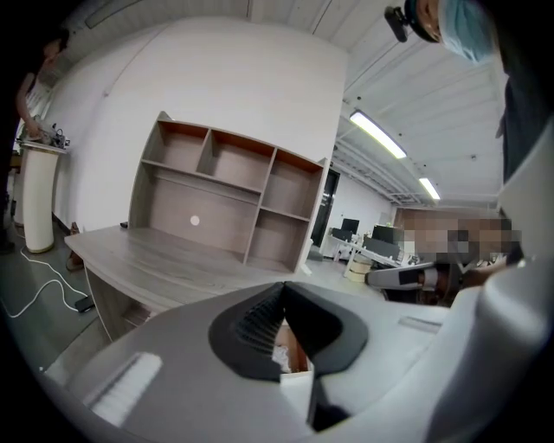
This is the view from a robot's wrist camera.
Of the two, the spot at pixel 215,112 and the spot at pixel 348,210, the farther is the spot at pixel 348,210.
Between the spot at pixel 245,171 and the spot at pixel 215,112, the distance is 40.3 cm.
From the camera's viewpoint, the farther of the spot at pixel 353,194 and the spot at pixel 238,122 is the spot at pixel 353,194.
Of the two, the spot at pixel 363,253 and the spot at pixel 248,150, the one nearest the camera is the spot at pixel 248,150.
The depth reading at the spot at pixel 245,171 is 63.4 cm.
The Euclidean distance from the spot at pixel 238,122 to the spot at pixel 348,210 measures 398.9 cm.
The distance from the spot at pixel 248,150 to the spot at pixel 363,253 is 280.1 cm.
